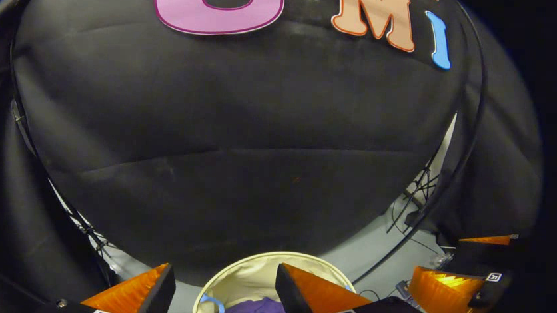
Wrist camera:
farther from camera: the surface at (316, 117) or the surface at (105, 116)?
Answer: surface at (316, 117)
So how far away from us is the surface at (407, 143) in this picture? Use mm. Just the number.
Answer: 604
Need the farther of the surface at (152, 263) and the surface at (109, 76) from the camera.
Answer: surface at (152, 263)
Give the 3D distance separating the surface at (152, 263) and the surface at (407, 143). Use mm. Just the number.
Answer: 953
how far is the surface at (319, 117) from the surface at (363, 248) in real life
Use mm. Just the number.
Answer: 863
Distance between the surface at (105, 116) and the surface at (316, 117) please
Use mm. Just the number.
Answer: 455
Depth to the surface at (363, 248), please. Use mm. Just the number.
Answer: 957
